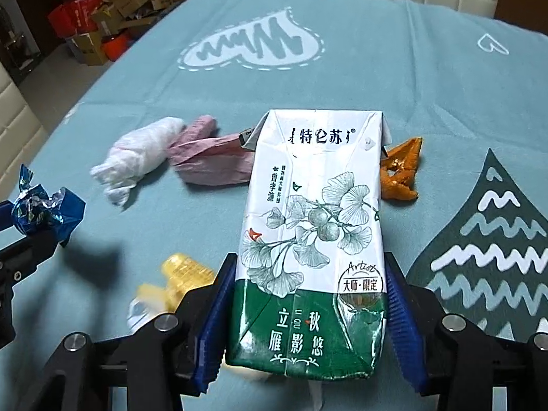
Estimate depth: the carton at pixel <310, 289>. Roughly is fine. Approx. 10 centimeters.
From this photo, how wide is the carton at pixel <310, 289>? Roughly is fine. Approx. 5 centimeters.
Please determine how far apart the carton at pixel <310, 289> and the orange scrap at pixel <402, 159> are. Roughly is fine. Approx. 14 centimeters.
